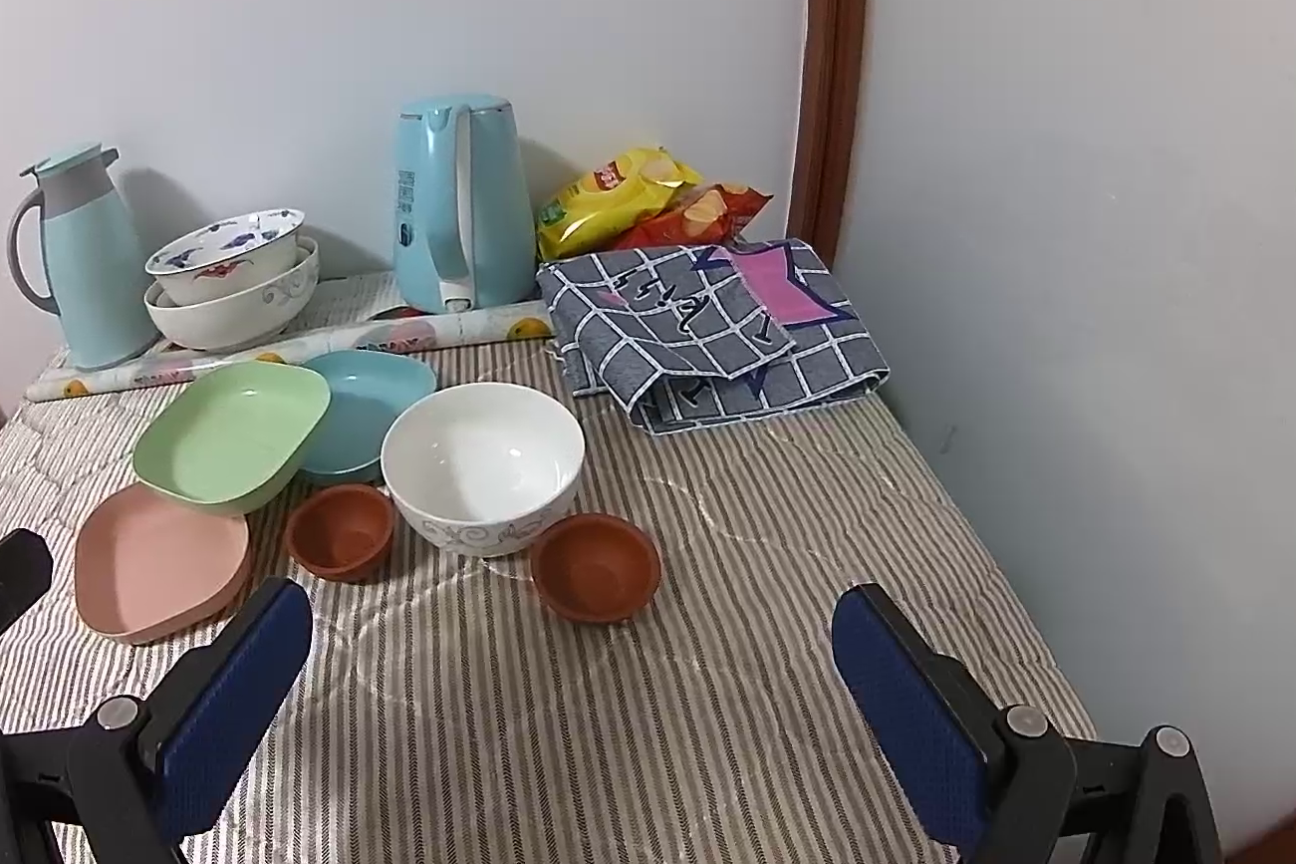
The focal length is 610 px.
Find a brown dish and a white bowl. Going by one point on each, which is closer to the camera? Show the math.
Brown dish: pixel (597, 568), depth: about 34.7 cm
White bowl: pixel (480, 460), depth: about 40.6 cm
Compare the depths: 34.7 < 40.6
Closer: brown dish
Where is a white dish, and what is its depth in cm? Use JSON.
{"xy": [270, 253], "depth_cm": 51.4}
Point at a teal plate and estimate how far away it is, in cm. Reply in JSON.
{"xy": [375, 389], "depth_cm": 49.1}
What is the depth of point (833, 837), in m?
0.226
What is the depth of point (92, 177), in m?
0.458
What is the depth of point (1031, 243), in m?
0.392
